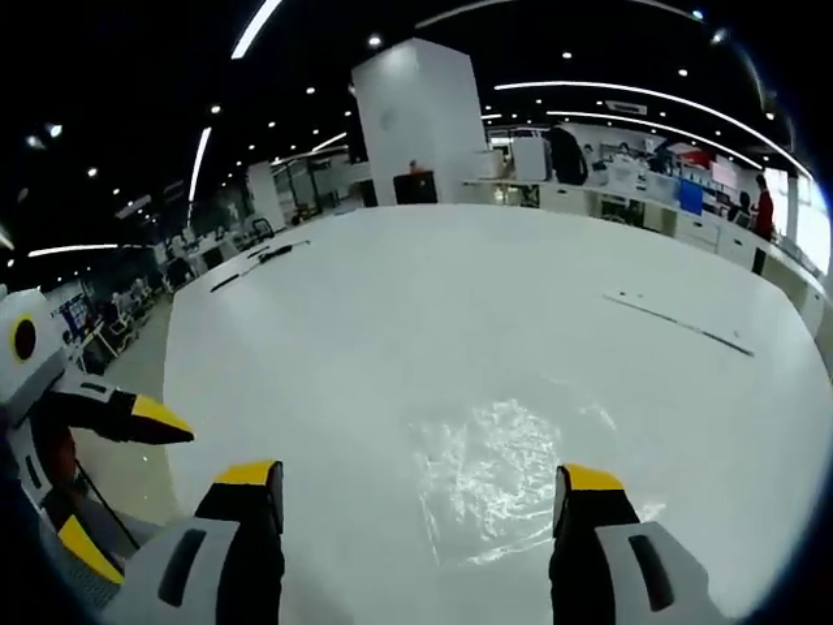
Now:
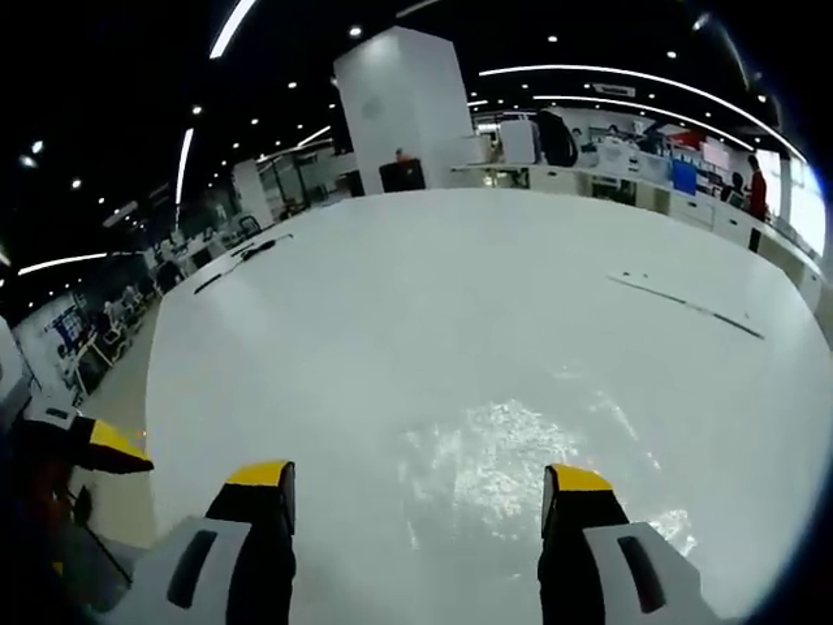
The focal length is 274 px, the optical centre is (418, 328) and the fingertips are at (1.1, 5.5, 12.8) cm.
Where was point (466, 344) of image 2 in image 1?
[472, 351]
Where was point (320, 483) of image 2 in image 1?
[327, 475]
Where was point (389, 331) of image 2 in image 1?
[403, 337]
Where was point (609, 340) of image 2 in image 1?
[601, 352]
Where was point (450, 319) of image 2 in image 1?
[459, 328]
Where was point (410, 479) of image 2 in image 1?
[419, 471]
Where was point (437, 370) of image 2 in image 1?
[446, 373]
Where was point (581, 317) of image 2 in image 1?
[577, 331]
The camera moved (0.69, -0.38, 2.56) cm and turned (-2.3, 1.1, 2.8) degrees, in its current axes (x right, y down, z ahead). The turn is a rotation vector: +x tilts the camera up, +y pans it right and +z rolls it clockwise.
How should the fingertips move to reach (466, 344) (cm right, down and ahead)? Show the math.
In image 1: (472, 351)
Lens distortion: small
Without the rotation = (472, 351) rotated by (2.3, -1.1, -2.8) degrees = (467, 337)
Shift in y = 337 - 344 = -7 px, too small to triangulate
Depth ≈ 26.7 cm
Right of the camera = (x - centre x) * depth / focal length = (466 - 418) * 26.7 / 274 = 4.7 cm
Down from the camera = (y - centre y) * depth / focal length = (344 - 328) * 26.7 / 274 = 1.6 cm
Offset = (right, down, depth) - fingertips = (4.7, 1.6, 26.7) - (1.1, 5.5, 12.8) = (3.6, -3.9, 13.9) cm
Is that point where the fingertips would close? no
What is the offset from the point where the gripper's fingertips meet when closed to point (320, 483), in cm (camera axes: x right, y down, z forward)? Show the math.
In image 1: (327, 475)
Lens distortion: too large to triangulate
Depth ≈ 17.1 cm
Right of the camera ≈ -7.3 cm
Down from the camera ≈ 11.6 cm
Offset = (right, down, depth) - fingertips = (-7.3, 11.6, 17.1) - (1.1, 5.5, 12.8) = (-8.4, 6.1, 4.3) cm
Is that point where the fingertips would close? no
